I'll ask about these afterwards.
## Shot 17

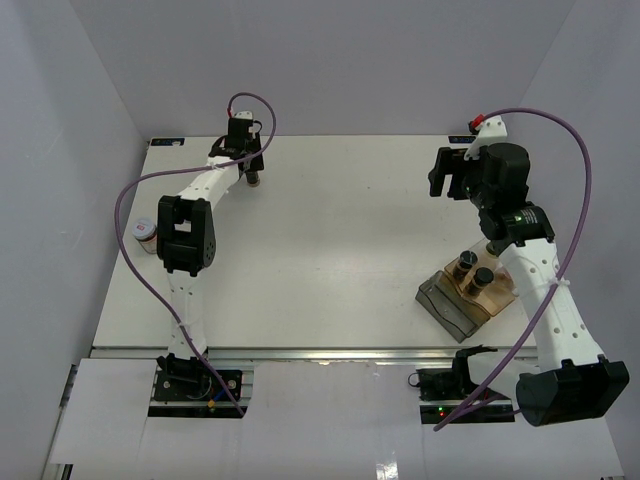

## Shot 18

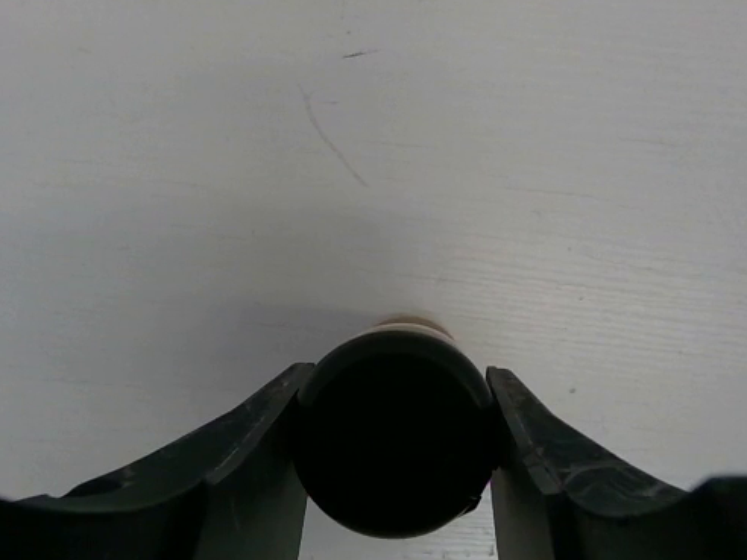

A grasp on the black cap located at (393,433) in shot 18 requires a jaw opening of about 3.9 cm.
